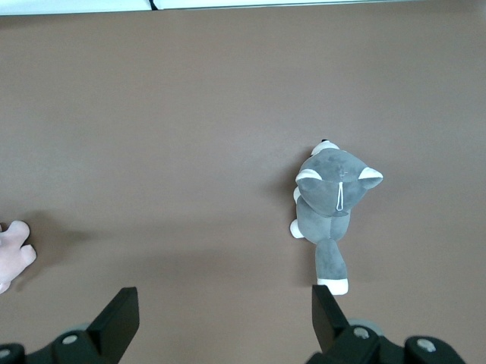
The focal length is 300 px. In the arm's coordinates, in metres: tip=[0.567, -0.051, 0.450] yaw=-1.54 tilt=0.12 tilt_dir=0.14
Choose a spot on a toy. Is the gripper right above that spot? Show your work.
Toy: at (332, 180)
Spot straight below the gripper: (240, 211)
Offset right in the picture ≈ 0.150 m
Offset up in the picture ≈ 0.063 m
Picture right, in the arm's axes = (cos(yaw), sin(yaw)) = (cos(-1.54), sin(-1.54)) = (0.031, -1.000)
Picture up, in the arm's axes = (-sin(yaw), cos(yaw)) = (1.000, 0.031)
Move = offset right × picture right + offset up × picture up = 0.150 × (0.031, -1.000) + 0.063 × (1.000, 0.031) = (0.068, -0.148) m
Goal = tip + move = (0.567, -0.051) + (0.068, -0.148) = (0.635, -0.199) m
Distance to move = √(0.068² + (-0.148)²) = 0.163 m
Lined up (within 0.02 m)? 0.163 ≥ 0.02, so no
